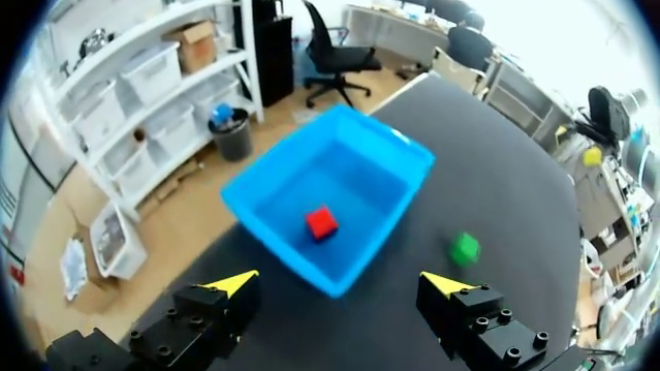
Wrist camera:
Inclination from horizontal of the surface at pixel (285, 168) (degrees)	86°
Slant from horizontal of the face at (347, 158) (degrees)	2°
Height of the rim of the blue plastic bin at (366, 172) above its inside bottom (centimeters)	6.9 cm
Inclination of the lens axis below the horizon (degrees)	54°
